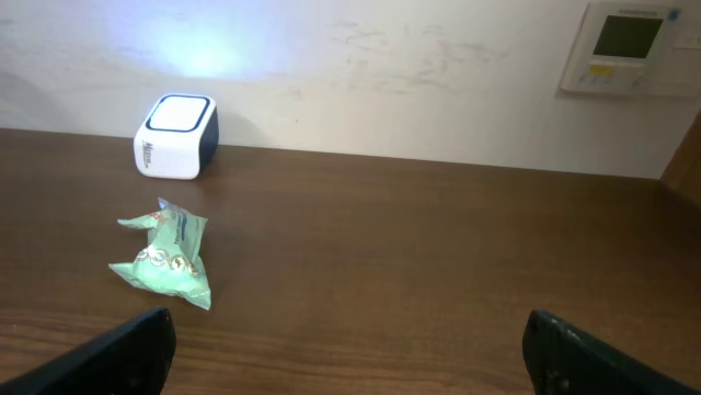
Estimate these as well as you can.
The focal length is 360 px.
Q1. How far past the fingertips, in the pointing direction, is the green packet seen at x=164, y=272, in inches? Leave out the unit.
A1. 6.7

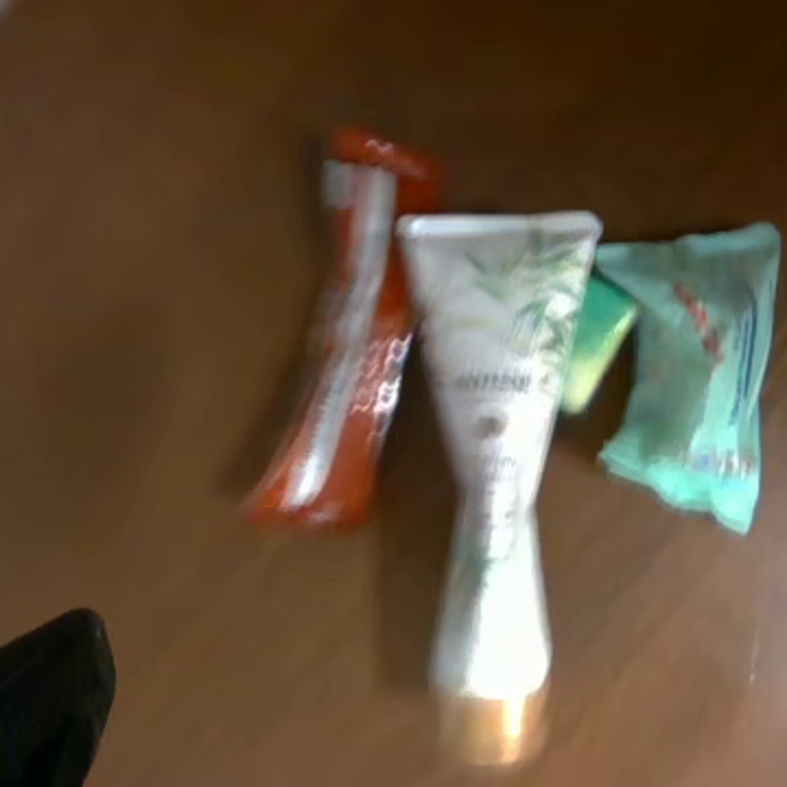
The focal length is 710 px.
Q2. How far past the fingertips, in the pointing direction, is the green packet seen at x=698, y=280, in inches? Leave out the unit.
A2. 8.6

